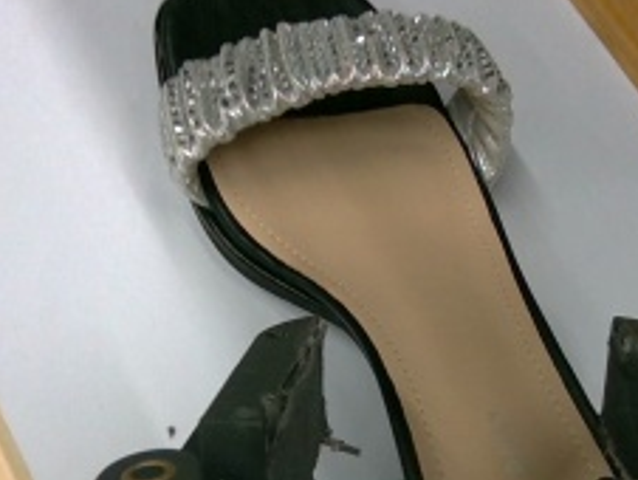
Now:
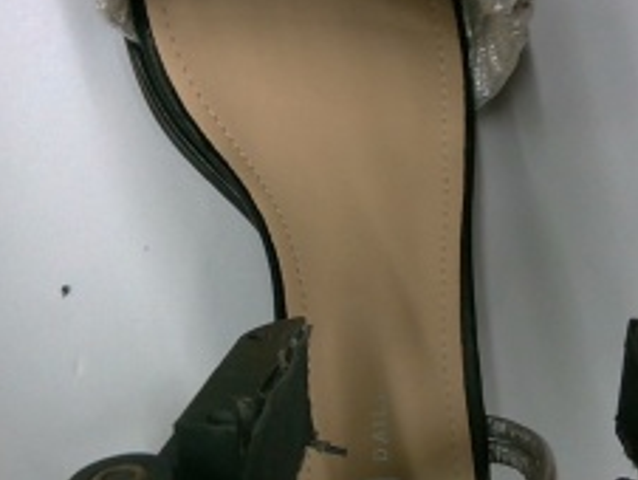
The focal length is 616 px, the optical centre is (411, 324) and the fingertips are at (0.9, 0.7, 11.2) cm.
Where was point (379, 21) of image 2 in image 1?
[392, 146]
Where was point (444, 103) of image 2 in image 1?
[462, 189]
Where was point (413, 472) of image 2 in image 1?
[548, 479]
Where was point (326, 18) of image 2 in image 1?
[350, 154]
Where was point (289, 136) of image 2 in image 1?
[346, 241]
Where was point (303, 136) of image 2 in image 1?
[357, 239]
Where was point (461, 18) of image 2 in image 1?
[455, 128]
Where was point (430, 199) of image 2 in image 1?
[477, 257]
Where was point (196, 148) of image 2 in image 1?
[269, 272]
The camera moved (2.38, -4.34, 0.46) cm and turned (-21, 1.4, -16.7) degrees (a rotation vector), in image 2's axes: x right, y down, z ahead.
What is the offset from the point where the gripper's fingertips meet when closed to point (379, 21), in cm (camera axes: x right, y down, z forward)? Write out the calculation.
Match in image 1: (392, 146)
Lens distortion: small
With the camera's turn undone = (392, 146) rotated by (21, -1.4, 16.7) degrees = (472, -138)
Disparity in y = -138 − 21 = -159 px
Pixels from centre = -138 − 324 = -462 px
Depth = (focal length × move down − pixels from centre × move ahead) ÷ disparity = (616 × (-4.34) − (-462) × 0.46) ÷ (-159) = (-2673.44 − (-212.52)) ÷ (-159) = -2460.92 ÷ (-159) = 15.5 cm
Right of the camera = (x − centre x) × depth ÷ focal length = (379 − 411) × 15.5 ÷ 616 = -0.8 cm
Down from the camera = (y − centre y) × depth ÷ focal length = (21 − 324) × 15.5 ÷ 616 = -7.6 cm
Offset = (right, down, depth) − fingertips = (-0.8, -7.6, 15.5) − (0.9, 0.7, 11.2) = (-1.7, -8.3, 4.3) cm
Between the fingers? no
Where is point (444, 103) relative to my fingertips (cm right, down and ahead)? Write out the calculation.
Match in image 1: (462, 189)
Lens distortion: small
With the camera's turn undone = (462, 189) rotated by (21, -1.4, 16.7) degrees = (533, -54)
Disparity in y = -54 − 103 = -157 px
Pixels from centre = -54 − 324 = -378 px
Depth = (focal length × move down − pixels from centre × move ahead) ÷ disparity = (616 × (-4.34) − (-378) × 0.46) ÷ (-157) = (-2673.44 − (-173.88)) ÷ (-157) = -2499.56 ÷ (-157) = 15.9 cm
Right of the camera = (x − centre x) × depth ÷ focal length = (444 − 411) × 15.9 ÷ 616 = 0.9 cm
Down from the camera = (y − centre y) × depth ÷ focal length = (103 − 324) × 15.9 ÷ 616 = -5.7 cm
Offset = (right, down, depth) − fingertips = (0.9, -5.7, 15.9) − (0.9, 0.7, 11.2) = (0.0, -6.4, 4.7) cm
Between the fingers? no
